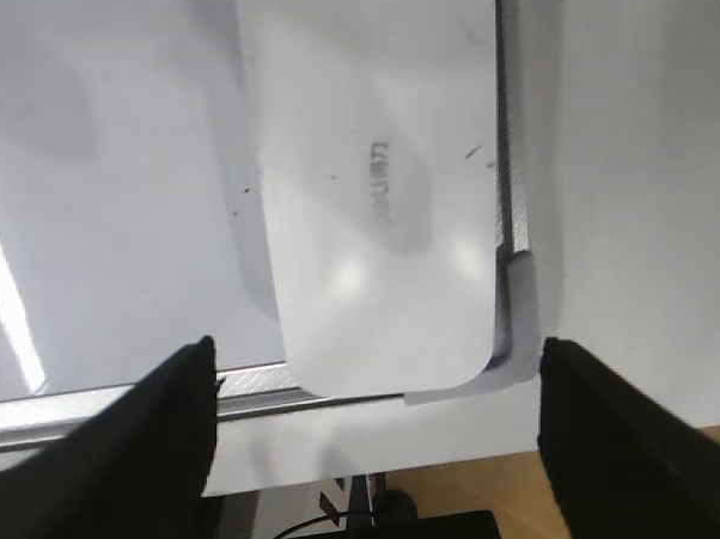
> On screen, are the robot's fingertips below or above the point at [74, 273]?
below
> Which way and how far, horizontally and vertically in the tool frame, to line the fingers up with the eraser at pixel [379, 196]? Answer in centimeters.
right 0.2; up 2.6
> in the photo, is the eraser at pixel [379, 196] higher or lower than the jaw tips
higher
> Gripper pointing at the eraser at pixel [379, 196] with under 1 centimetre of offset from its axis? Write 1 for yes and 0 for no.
0
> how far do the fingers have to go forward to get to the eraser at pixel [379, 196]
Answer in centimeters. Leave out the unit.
4.1
